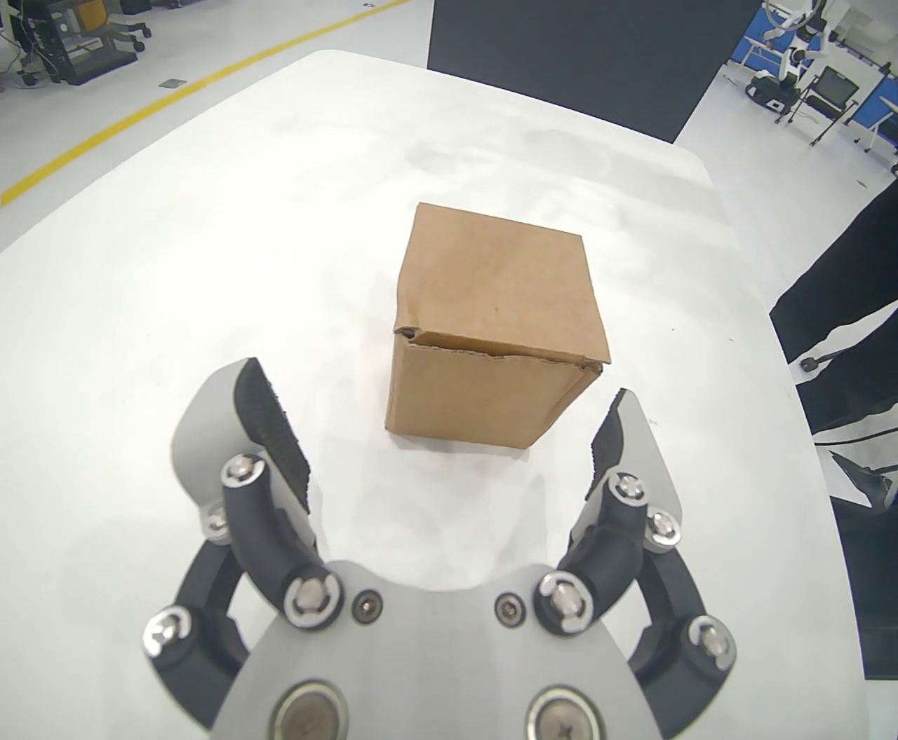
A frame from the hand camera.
For the carton, the width is 7.5 centimeters.
Along its longest axis, the carton measures 10.9 centimeters.
